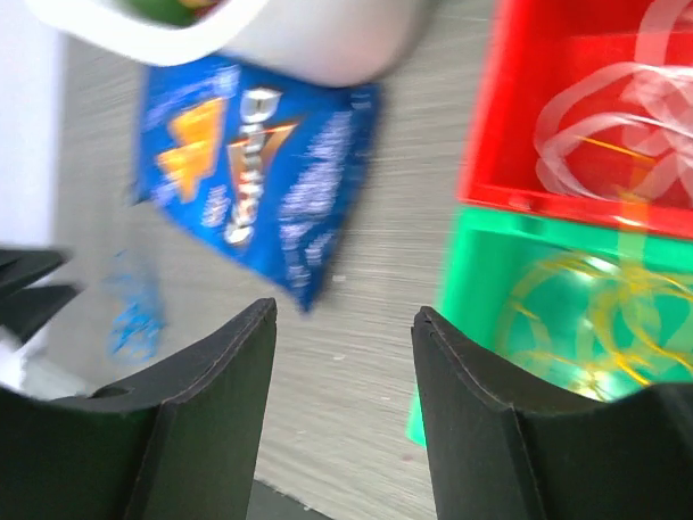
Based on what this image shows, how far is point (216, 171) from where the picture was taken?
414 millimetres

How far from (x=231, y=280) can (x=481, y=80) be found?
283 millimetres

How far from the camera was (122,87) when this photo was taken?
577mm

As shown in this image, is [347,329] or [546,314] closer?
[546,314]

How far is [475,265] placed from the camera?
218 mm

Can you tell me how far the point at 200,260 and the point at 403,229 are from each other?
242 millimetres

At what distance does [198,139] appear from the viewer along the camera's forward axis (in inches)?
17.04

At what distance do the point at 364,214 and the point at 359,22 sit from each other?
132 millimetres

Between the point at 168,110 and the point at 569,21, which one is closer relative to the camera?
the point at 569,21

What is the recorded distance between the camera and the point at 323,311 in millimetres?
362

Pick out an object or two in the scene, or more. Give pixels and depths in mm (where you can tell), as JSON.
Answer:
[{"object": "white cable", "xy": [588, 104]}, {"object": "red bin", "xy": [493, 98], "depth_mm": 202}]

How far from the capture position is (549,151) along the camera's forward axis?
256 millimetres

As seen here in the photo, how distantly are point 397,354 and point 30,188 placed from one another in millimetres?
718

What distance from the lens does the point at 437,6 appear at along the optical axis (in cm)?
30.5

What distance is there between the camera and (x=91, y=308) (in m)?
0.613

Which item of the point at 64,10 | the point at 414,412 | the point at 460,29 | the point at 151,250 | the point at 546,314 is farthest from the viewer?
the point at 151,250

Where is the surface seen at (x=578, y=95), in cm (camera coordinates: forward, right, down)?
(24.8, 13.2, -9.4)

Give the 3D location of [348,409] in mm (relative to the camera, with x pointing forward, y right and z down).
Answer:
(345, 2, 115)
